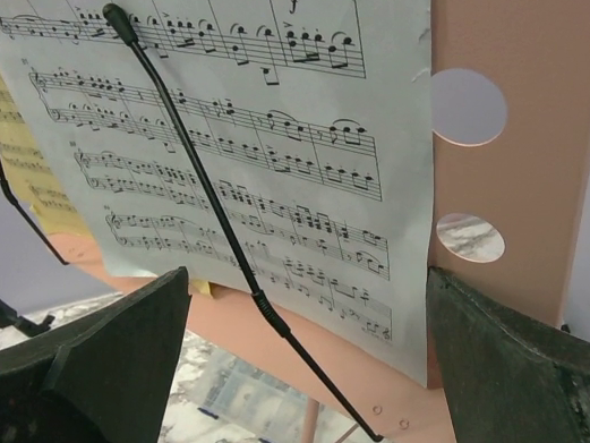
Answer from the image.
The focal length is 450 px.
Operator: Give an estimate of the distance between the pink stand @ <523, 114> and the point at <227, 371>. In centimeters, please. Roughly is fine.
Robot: Roughly 69 centimeters
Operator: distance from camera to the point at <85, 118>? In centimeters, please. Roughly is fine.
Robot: Roughly 20 centimeters
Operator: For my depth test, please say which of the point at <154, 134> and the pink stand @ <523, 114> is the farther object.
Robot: The point at <154, 134>
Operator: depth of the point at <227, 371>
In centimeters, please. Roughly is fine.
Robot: Roughly 72 centimeters
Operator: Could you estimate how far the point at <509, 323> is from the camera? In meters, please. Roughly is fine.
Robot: Roughly 0.09 meters
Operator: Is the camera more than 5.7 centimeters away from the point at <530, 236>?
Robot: Yes
